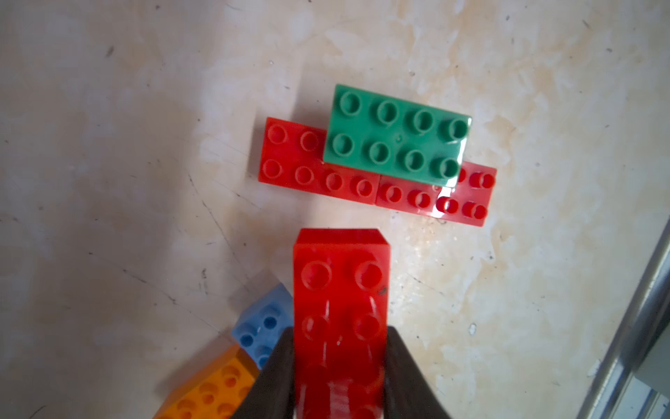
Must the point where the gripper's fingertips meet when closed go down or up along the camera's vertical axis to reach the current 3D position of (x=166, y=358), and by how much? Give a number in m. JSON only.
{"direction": "down", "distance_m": 0.041}

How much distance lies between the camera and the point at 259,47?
0.129m

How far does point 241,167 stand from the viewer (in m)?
0.137

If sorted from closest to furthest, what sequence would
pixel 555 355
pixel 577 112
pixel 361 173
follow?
pixel 361 173 < pixel 577 112 < pixel 555 355

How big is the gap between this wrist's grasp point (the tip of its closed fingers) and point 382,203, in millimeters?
67

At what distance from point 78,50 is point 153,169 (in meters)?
0.067

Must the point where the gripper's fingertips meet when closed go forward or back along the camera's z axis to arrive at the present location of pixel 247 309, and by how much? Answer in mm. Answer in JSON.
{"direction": "forward", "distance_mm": 49}

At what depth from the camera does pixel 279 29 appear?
0.128 meters

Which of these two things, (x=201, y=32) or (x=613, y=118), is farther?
(x=613, y=118)

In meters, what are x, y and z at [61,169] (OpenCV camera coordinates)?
(-0.154, -0.020, 0.131)

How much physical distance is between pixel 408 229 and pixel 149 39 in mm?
176

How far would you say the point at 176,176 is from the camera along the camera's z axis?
136 mm

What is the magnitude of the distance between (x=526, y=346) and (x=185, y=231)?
9.48 inches

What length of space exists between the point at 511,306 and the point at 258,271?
17.1 centimetres

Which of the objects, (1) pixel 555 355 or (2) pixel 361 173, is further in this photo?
(1) pixel 555 355

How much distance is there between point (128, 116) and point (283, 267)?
0.386 ft

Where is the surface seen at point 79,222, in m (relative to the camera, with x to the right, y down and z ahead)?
(-0.150, 0.008, 0.136)

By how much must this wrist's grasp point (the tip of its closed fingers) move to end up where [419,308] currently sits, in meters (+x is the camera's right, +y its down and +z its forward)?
(0.055, 0.013, 0.062)

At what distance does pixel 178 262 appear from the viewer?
142 millimetres

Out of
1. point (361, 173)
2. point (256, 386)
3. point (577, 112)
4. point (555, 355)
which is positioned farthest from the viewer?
point (555, 355)

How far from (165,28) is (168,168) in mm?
69

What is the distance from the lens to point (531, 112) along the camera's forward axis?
144mm

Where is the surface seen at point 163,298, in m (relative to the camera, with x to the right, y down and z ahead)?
(-0.107, 0.053, 0.145)

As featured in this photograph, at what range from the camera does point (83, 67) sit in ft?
0.411

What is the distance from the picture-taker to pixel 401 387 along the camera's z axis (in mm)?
65

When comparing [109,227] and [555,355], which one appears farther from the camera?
[555,355]

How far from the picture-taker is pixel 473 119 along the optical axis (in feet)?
0.464
